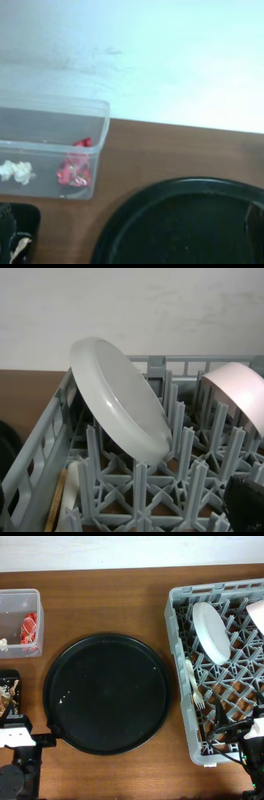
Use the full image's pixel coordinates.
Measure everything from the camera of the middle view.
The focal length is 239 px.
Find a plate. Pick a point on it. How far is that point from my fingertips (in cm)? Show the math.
Where the fingertips would meet: at (113, 486), depth ≈ 9.5 cm
Plate: at (120, 400), depth ≈ 24.9 cm
Forward = object depth − fingertip depth = 24.9 − 9.5 = 15.4 cm
Right of the fingertips ≈ 0.7 cm
Down from the fingertips ≈ -3.4 cm
Total distance = √(forward² + right² + down²) = √(15.4² + 0.7² + (-3.4)²) = 15.8 cm
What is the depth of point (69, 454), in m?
0.339
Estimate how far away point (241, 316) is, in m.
0.532
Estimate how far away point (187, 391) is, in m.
0.455
